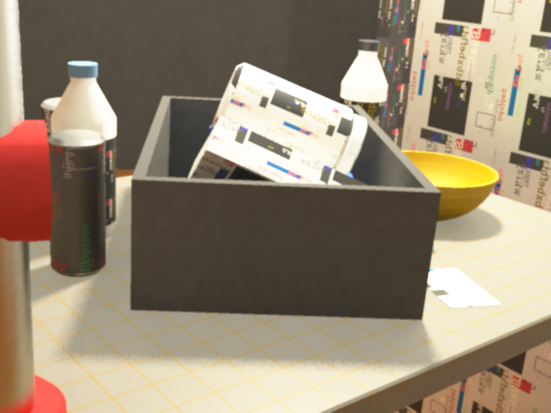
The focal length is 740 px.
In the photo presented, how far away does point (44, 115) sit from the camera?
86.0 centimetres

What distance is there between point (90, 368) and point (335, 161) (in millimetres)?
346

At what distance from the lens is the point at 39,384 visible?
1.524 ft

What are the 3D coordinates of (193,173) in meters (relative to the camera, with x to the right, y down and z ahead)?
(-0.079, -0.032, 0.708)

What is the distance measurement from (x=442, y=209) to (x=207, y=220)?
370mm

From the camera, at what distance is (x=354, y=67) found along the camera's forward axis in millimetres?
1035

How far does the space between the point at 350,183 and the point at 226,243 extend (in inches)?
5.53

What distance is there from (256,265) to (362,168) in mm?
302

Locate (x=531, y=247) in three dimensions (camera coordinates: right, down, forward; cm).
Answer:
(29.5, 4.7, 86.8)

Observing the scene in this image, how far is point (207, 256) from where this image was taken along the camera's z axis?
634 mm

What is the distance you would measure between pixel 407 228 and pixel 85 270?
0.302 m

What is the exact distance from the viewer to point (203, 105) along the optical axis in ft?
3.159

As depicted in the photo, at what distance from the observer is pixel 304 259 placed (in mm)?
642

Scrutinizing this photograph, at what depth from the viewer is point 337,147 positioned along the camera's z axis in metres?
0.772

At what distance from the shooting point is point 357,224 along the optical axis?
635 millimetres

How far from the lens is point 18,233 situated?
0.385 meters

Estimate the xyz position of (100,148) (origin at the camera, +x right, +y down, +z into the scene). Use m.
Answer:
(-0.161, -0.053, 0.674)

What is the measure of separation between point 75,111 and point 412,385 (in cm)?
42.3
